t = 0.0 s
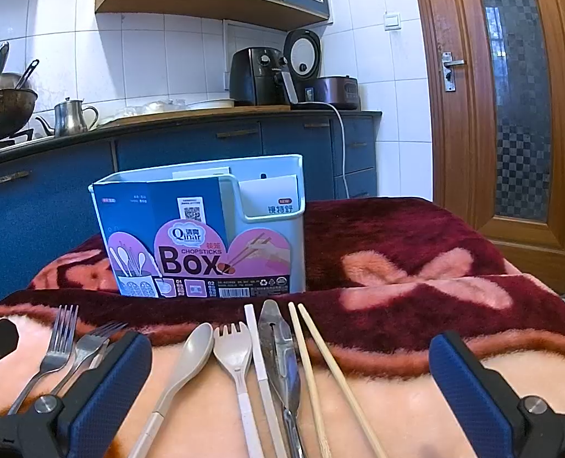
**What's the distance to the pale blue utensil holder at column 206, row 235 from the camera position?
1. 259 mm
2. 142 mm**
1

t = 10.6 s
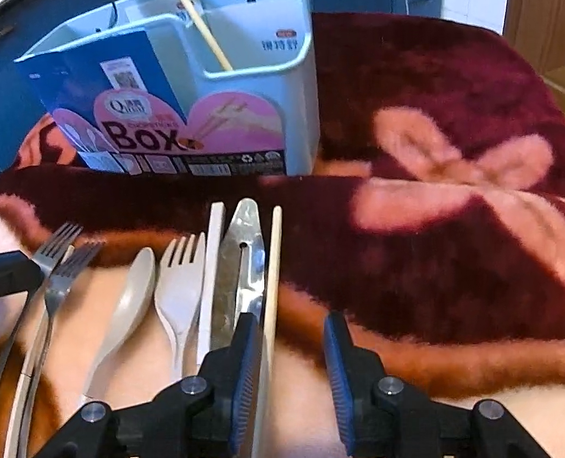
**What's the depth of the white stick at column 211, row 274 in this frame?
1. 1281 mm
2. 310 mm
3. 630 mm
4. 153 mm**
4

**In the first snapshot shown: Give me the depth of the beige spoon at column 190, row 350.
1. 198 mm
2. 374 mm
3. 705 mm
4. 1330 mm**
1

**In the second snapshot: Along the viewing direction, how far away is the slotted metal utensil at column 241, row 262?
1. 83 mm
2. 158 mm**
2

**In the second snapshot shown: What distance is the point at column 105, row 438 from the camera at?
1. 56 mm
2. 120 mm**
1

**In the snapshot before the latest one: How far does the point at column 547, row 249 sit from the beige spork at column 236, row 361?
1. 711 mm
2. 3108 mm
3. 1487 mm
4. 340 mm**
3

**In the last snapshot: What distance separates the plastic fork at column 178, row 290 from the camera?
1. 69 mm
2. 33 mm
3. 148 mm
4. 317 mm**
3

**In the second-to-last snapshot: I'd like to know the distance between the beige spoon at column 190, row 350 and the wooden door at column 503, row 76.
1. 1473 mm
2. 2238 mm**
1

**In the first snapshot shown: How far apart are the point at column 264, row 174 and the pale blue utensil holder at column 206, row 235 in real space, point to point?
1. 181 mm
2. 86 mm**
2

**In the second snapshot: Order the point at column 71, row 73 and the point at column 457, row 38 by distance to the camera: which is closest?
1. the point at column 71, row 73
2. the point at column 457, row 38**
1

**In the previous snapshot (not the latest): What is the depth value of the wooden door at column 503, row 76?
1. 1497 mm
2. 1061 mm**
2

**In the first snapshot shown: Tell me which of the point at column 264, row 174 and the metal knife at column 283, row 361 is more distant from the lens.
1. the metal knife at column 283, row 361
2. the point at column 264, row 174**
2

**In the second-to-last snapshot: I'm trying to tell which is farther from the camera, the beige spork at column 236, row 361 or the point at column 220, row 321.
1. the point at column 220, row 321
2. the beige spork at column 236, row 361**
1

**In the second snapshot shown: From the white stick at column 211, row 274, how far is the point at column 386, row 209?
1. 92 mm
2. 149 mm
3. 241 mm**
1

